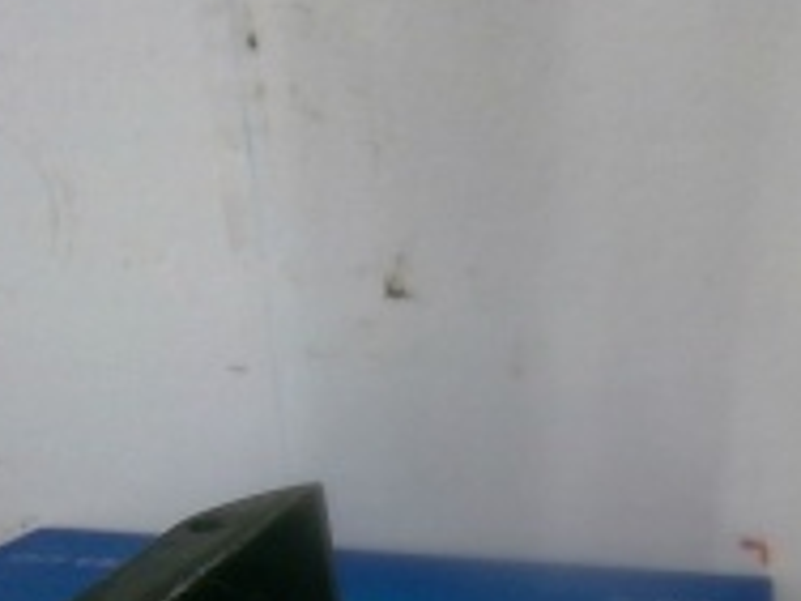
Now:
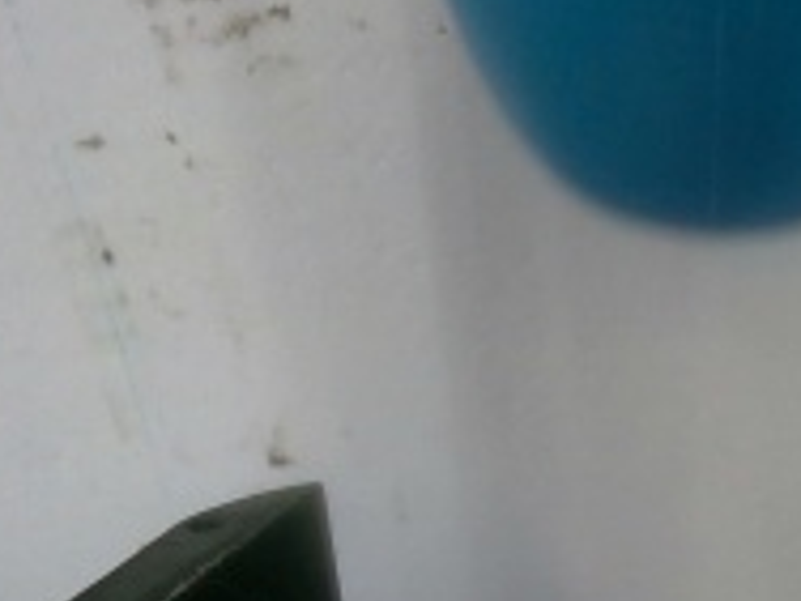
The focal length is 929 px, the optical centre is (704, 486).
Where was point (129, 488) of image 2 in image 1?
[231, 302]
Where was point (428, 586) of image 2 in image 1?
[531, 451]
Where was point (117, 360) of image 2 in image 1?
[242, 158]
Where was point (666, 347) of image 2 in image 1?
out of view
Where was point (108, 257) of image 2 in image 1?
[253, 43]
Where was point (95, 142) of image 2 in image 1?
out of view
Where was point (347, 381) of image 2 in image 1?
[485, 213]
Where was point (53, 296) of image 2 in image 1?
[186, 78]
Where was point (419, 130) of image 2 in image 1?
out of view
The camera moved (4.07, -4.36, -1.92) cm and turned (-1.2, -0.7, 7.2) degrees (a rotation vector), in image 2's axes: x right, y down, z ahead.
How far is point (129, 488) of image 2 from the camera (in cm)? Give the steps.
Match in image 1: (231, 302)
Lens distortion: small
Corrected for the turn = (231, 302) rotated by (1.2, 0.7, -7.2) degrees = (223, 343)
Disparity in y = 343 - 488 = -145 px
Pixels from centre = 343 - 486 = -143 px
Depth = (focal length × move down - pixels from centre × move ahead) / disparity = (929 × (-4.36) - (-143) × (-1.92)) / (-145) = (-4050.44 - 274.56) / (-145) = -4325 / (-145) = 29.8 cm
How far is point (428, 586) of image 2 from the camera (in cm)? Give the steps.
Match in image 1: (531, 451)
Lens distortion: small
Corrected for the turn = (531, 451) rotated by (1.2, 0.7, -7.2) degrees = (538, 453)
Disparity in y = 453 - 586 = -133 px
Pixels from centre = 453 - 486 = -33 px
Depth = (focal length × move down - pixels from centre × move ahead) / disparity = (929 × (-4.36) - (-33) × (-1.92)) / (-133) = (-4050.44 - 63.36) / (-133) = -4113.8 / (-133) = 30.9 cm
